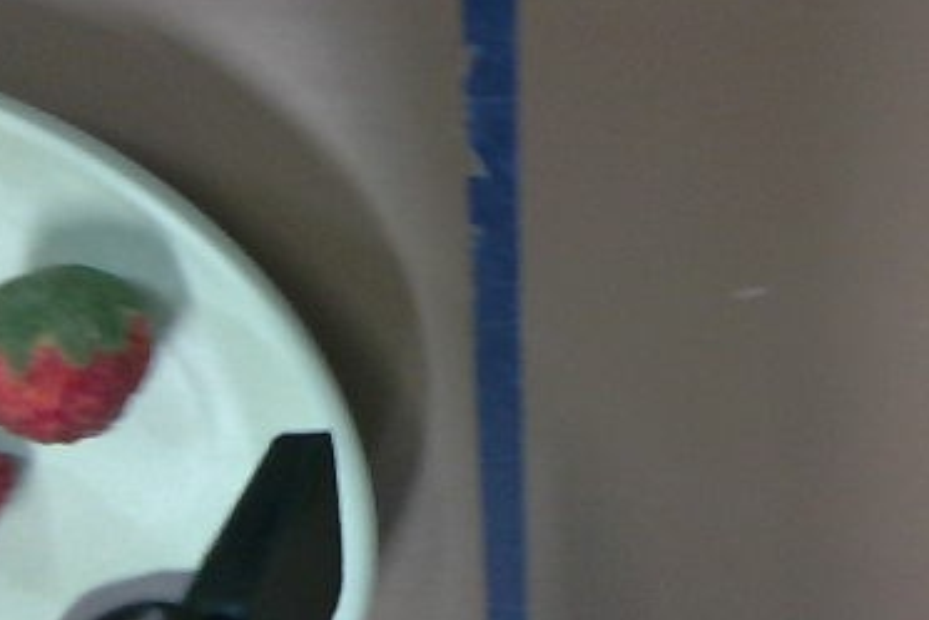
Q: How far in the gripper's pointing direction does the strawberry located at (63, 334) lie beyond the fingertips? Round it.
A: 4 cm
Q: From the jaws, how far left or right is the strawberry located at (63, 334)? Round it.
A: 11 cm left
